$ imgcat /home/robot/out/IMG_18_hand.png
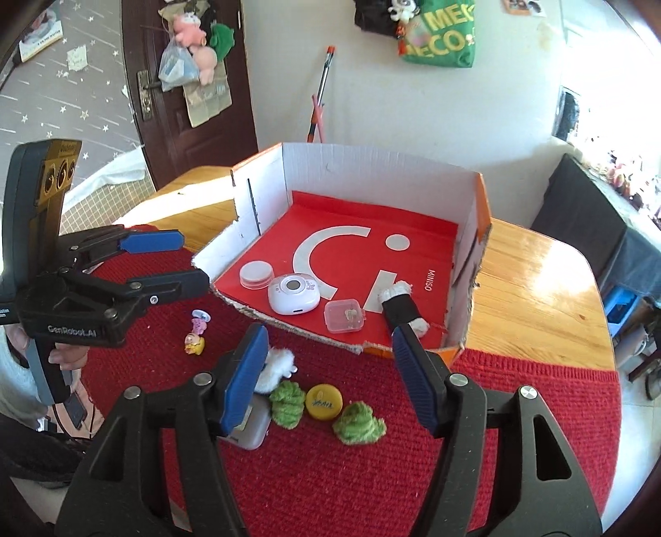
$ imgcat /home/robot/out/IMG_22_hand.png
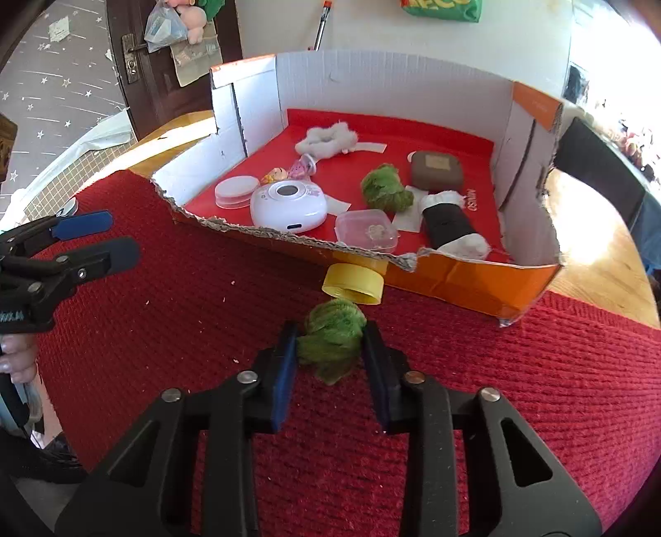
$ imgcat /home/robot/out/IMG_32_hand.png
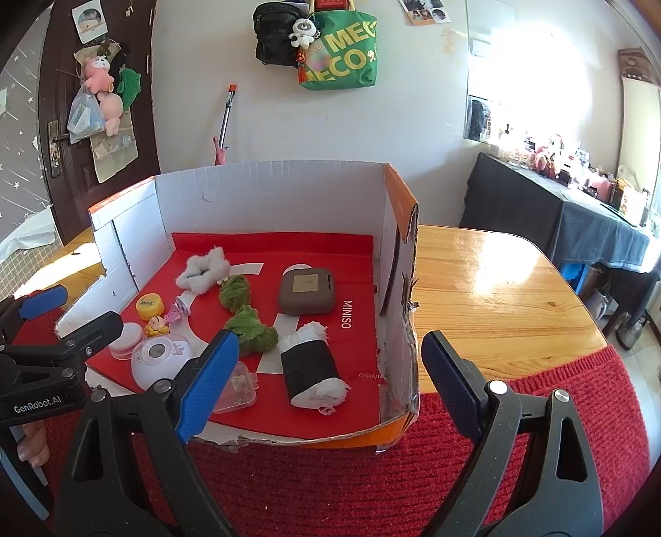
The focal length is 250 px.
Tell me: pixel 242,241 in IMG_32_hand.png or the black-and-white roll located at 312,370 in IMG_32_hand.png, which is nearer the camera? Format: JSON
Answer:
{"answer": "black-and-white roll located at 312,370 in IMG_32_hand.png"}
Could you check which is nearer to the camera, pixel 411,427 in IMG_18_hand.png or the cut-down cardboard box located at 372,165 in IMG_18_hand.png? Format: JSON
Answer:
{"answer": "pixel 411,427 in IMG_18_hand.png"}
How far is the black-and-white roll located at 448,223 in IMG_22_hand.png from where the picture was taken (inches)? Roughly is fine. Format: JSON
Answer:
{"answer_in": 5}
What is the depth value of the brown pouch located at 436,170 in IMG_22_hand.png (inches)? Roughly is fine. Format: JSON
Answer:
{"answer_in": 7}
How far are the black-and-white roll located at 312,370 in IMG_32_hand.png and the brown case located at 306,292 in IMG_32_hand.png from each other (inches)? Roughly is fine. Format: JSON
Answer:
{"answer_in": 3}
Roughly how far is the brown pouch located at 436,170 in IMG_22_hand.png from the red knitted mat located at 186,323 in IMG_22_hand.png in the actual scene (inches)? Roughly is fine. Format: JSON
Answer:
{"answer_in": 8}
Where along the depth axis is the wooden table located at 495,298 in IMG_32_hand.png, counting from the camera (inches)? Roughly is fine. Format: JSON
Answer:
{"answer_in": 9}
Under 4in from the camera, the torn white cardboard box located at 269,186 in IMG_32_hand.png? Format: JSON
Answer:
{"answer": false}
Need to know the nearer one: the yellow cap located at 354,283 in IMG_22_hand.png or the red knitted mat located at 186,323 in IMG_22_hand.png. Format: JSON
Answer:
{"answer": "yellow cap"}
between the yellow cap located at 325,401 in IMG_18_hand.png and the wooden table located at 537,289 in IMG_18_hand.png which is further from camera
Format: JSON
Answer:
{"answer": "wooden table"}
